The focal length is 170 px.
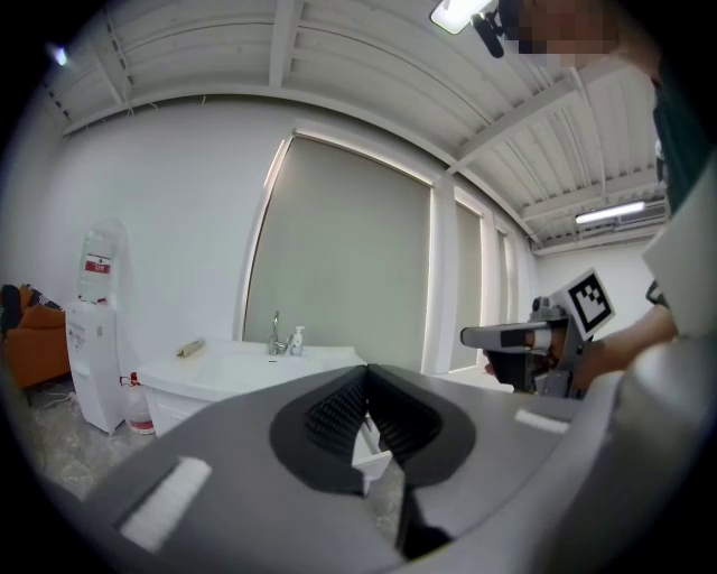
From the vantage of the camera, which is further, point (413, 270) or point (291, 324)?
point (413, 270)

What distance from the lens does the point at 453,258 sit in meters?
1.588

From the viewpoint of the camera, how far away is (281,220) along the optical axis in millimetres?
1139

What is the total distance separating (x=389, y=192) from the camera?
1.530m

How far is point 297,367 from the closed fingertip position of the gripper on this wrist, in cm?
92.9

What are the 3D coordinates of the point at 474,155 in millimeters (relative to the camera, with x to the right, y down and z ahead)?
(1210, -1411, 1337)

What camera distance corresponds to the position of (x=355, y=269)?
52.61 inches

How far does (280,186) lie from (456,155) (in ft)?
6.163

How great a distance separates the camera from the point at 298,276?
45.70 inches

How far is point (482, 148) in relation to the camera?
122.5cm

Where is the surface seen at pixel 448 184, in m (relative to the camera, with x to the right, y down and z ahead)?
(1.025, -1.204, 1.683)

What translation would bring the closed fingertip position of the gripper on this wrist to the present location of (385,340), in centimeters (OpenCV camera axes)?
(20.2, 40.7, 129.3)

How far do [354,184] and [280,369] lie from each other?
1535mm

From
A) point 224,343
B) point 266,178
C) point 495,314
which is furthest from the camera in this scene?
point 495,314

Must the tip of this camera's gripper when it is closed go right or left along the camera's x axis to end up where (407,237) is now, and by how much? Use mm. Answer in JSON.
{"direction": "right", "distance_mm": 435}

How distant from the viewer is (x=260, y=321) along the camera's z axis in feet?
3.400

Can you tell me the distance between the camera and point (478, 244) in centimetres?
208.4

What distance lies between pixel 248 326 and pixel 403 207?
1700 millimetres

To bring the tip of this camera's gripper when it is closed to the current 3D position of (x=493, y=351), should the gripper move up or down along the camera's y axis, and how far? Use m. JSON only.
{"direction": "down", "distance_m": 0.030}

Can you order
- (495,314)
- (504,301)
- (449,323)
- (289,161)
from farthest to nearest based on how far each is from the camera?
(504,301) → (495,314) → (449,323) → (289,161)

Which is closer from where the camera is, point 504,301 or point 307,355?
point 307,355

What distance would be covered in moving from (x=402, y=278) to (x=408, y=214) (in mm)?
667

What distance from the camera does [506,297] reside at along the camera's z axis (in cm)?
234.6

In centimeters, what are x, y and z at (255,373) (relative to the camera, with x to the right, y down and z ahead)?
(-55.7, 46.2, 75.2)

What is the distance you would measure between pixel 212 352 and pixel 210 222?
77.3cm

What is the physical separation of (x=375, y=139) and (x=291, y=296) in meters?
1.626

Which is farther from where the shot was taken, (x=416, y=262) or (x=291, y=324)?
(x=416, y=262)
